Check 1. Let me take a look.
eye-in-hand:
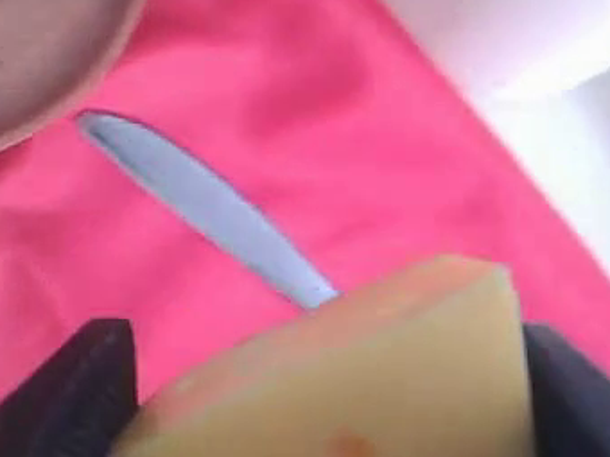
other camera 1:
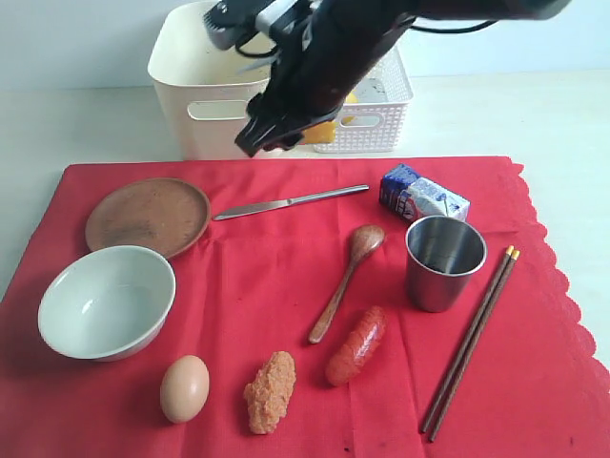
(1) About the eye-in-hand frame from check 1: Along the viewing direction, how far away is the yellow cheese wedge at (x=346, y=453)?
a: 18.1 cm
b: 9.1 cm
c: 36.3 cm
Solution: b: 9.1 cm
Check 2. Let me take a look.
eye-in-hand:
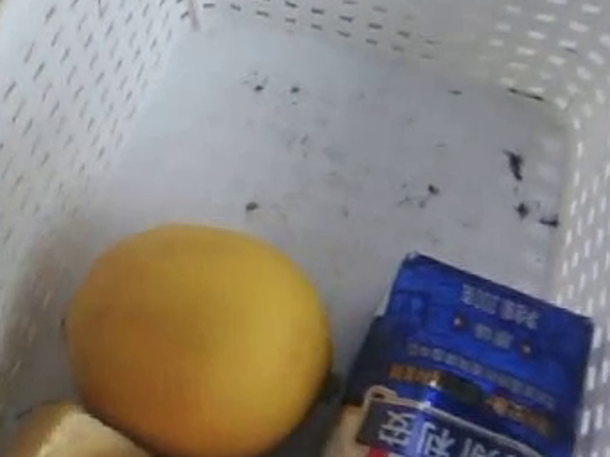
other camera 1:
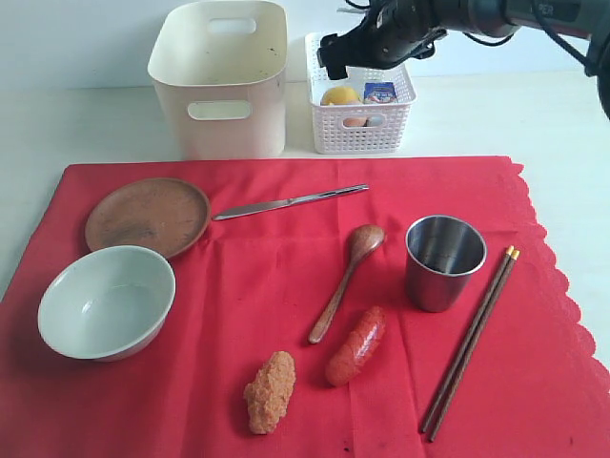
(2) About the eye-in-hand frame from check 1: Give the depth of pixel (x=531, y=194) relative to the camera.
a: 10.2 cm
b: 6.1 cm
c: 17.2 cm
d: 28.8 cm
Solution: d: 28.8 cm
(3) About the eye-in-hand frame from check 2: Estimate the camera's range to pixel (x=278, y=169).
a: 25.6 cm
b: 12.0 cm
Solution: a: 25.6 cm
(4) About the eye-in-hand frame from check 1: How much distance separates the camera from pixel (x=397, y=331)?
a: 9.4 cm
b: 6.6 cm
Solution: a: 9.4 cm
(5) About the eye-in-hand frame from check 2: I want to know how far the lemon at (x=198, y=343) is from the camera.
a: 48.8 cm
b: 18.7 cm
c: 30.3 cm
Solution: b: 18.7 cm
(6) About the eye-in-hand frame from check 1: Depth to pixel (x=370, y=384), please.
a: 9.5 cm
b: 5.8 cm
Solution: a: 9.5 cm
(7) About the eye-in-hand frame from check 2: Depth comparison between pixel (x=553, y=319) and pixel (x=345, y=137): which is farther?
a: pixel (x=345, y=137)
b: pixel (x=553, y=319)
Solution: a: pixel (x=345, y=137)
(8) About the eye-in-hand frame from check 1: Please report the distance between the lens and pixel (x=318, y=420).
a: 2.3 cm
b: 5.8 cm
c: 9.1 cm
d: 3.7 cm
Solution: c: 9.1 cm
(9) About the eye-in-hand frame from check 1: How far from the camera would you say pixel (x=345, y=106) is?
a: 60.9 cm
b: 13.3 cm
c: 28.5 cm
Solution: c: 28.5 cm
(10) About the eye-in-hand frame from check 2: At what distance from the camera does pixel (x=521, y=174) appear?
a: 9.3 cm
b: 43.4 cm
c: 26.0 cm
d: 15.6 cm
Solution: c: 26.0 cm
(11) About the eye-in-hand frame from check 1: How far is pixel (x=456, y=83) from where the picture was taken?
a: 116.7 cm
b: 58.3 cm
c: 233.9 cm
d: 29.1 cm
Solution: d: 29.1 cm
